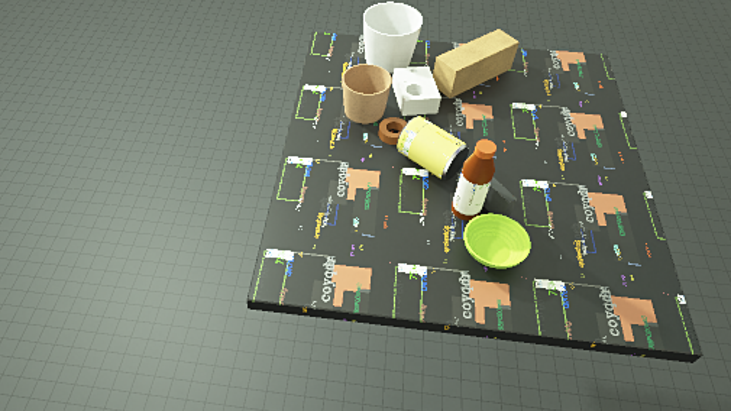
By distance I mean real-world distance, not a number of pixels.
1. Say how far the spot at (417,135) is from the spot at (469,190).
About 151 mm
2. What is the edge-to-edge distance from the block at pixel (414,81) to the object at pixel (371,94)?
About 28 mm
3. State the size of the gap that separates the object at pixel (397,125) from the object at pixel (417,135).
About 11 mm
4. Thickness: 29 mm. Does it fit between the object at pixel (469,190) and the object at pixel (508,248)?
No
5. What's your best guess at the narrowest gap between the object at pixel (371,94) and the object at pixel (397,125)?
About 18 mm
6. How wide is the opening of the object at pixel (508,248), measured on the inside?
About 97 mm
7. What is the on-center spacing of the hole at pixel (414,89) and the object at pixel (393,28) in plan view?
About 157 mm
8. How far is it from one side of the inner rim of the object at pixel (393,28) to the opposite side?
About 118 mm
